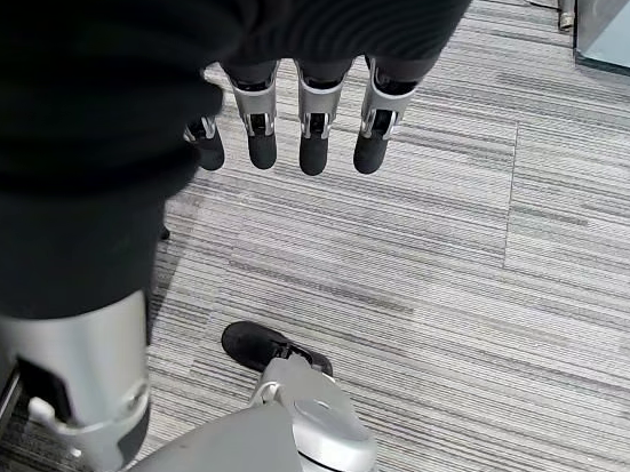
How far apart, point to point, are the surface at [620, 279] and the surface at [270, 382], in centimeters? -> Straight-line distance, the surface at [620, 279] to the surface at [270, 382]: 60.4 cm.
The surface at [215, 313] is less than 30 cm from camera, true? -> nope
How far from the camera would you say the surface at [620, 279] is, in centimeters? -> The distance from the camera to the surface at [620, 279] is 62.8 cm.
